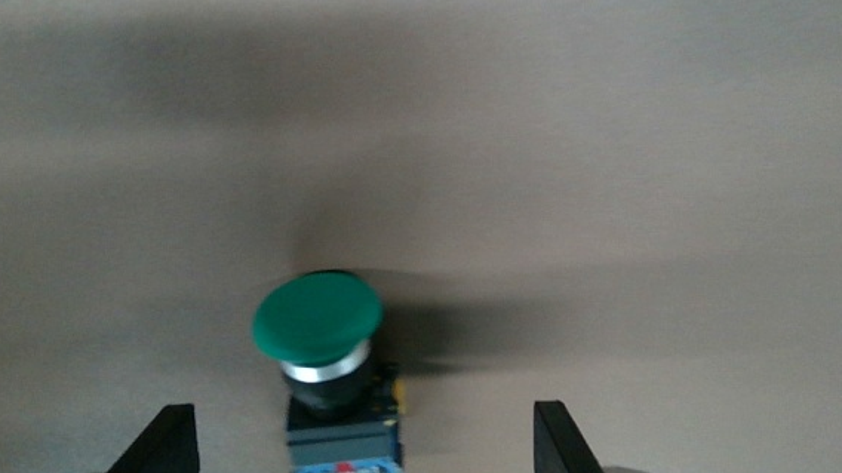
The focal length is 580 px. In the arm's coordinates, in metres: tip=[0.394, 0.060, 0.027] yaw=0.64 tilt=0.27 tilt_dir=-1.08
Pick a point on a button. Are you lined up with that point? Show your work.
Button: pixel (322, 395)
Spot straight below the gripper: (368, 383)
Error right in the picture: about -0.014 m
Error up in the picture: about 0.000 m
Picture right, in the arm's axes = (cos(yaw), sin(yaw)) = (cos(0.64), sin(0.64)) = (0.802, 0.597)
Picture up, in the arm's axes = (-sin(yaw), cos(yaw)) = (-0.597, 0.802)
Move = error right * picture right + error up * picture up = -0.014 * (0.802, 0.597) + 0.000 * (-0.597, 0.802) = (-0.011, -0.008) m
New position = tip + move = (0.394, 0.060) + (-0.011, -0.008) = (0.383, 0.052) m
Length of the move = sqrt((-0.011)^2 + (-0.008)^2) = 0.014 m
Lined up (within 0.02 m)? 0.014 < 0.02, so yes
